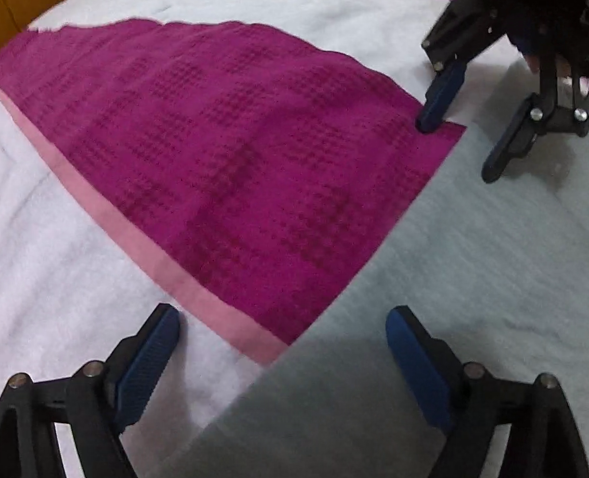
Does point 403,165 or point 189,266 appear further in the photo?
point 403,165

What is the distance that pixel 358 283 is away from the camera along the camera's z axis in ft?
0.392

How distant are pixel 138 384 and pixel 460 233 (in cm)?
14.8

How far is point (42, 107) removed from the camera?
0.192 meters

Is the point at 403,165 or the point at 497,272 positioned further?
the point at 403,165

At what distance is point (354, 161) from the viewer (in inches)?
5.84

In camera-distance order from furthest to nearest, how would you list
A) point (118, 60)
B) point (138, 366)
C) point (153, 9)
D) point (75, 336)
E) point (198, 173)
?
point (153, 9) → point (118, 60) → point (198, 173) → point (75, 336) → point (138, 366)

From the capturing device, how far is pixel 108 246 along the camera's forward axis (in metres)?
0.127

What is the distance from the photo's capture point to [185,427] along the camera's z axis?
93mm

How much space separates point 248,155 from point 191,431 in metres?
0.134

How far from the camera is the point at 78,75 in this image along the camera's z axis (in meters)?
0.212

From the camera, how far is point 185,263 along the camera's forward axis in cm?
12.4

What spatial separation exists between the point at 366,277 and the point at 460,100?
15.9 cm

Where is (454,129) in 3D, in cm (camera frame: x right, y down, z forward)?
(10.5, -6.9, 16.1)

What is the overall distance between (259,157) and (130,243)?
0.080 metres

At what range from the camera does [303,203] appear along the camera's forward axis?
0.451 feet

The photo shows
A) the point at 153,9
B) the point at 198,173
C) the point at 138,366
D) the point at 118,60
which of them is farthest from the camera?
the point at 153,9

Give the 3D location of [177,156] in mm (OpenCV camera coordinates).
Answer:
(-65, -46, 152)

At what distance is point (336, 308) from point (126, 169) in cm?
13.7

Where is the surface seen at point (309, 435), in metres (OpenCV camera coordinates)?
(0.006, 0.073, 0.092)

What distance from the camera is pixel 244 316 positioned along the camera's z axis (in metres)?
0.115

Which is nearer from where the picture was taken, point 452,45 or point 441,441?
point 441,441

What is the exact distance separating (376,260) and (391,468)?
0.089 metres
